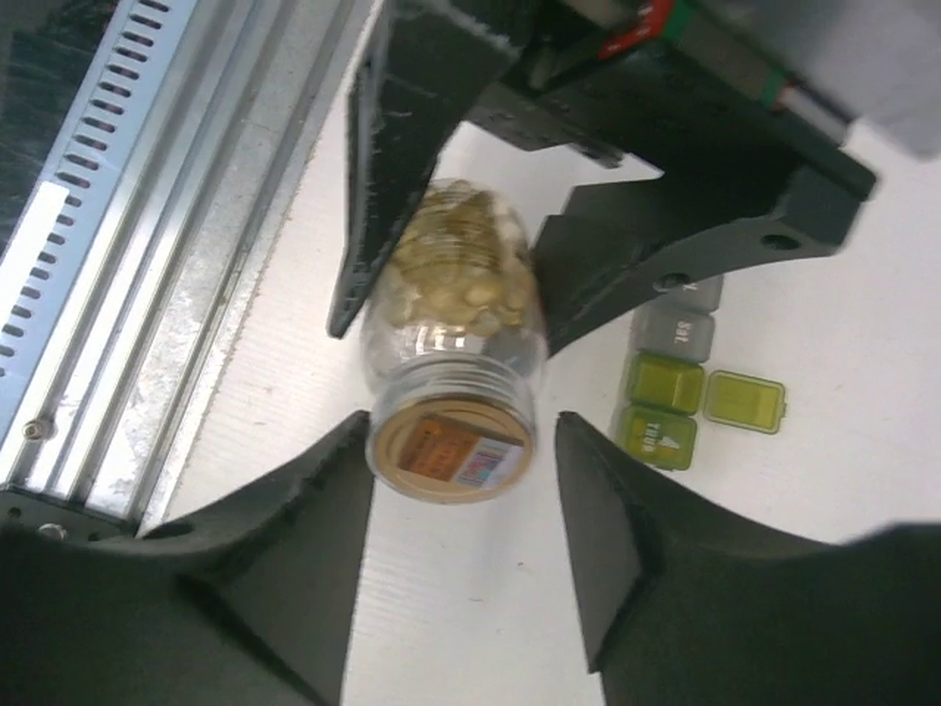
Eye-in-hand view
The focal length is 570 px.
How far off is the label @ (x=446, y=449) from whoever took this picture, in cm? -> 12.8 cm.
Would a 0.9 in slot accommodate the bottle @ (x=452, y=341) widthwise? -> No.
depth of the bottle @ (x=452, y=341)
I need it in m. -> 0.133 m.
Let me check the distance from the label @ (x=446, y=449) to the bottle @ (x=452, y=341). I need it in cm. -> 2.5 cm.
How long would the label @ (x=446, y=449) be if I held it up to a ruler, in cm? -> 2.6 cm.
